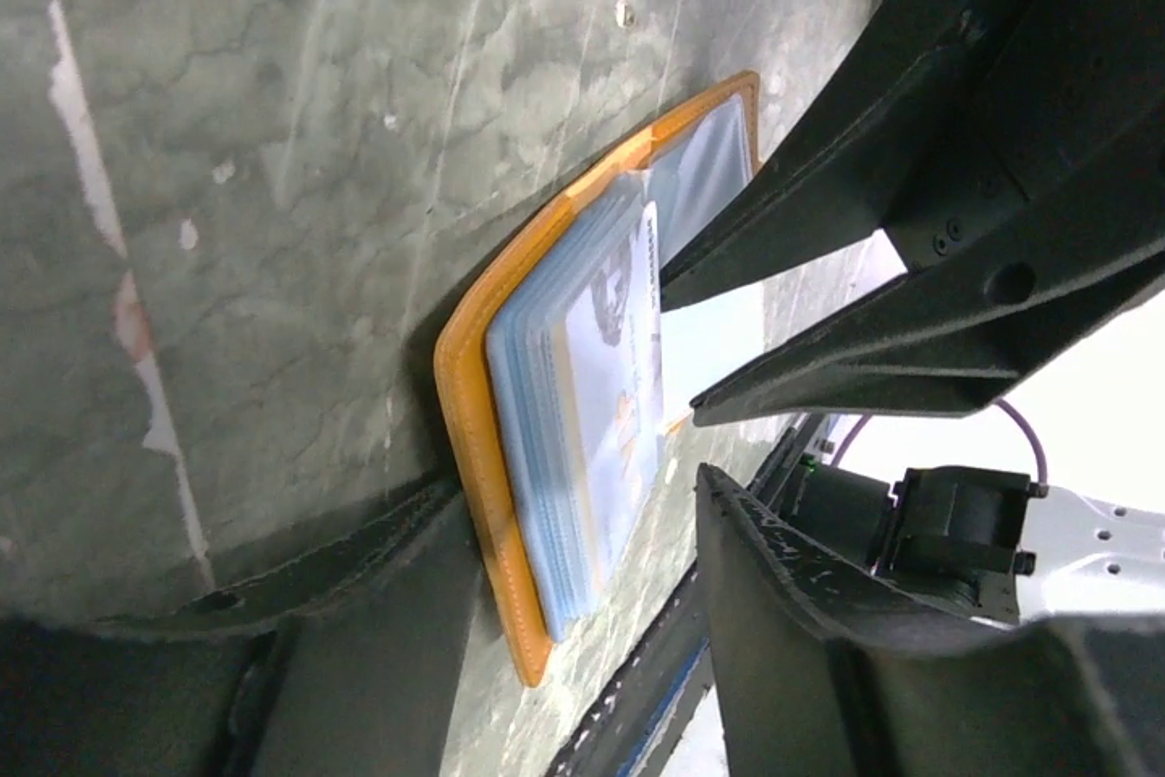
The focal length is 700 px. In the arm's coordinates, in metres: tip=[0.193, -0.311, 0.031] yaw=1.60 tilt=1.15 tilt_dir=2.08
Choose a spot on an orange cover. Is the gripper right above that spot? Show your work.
Orange cover: at (461, 360)
Where the gripper would land: (573, 471)
Error right in the picture ≈ -0.023 m
Error up in the picture ≈ 0.033 m
Picture right, in the arm's axes = (cos(yaw), sin(yaw)) = (cos(1.60), sin(1.60)) = (-0.029, 1.000)
Picture up, in the arm's axes = (-sin(yaw), cos(yaw)) = (-1.000, -0.029)
Move = error right · picture right + error up · picture up = -0.023 · (-0.029, 1.000) + 0.033 · (-1.000, -0.029) = (-0.032, -0.024) m
Goal = tip + move = (0.193, -0.311) + (-0.032, -0.024) = (0.161, -0.335) m
Distance to move = √((-0.032)² + (-0.024)²) = 0.040 m
Lined up (within 0.02 m)? 0.040 ≥ 0.02, so no
